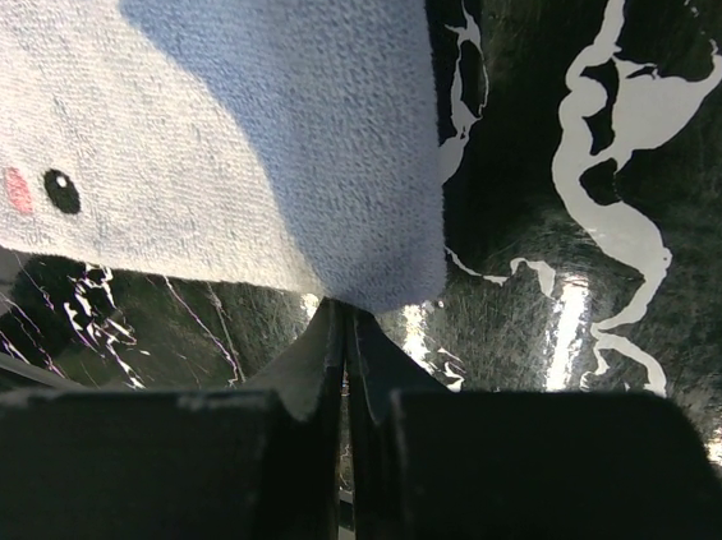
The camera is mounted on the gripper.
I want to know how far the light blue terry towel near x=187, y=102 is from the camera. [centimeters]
10.8 centimeters
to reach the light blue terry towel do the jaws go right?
no
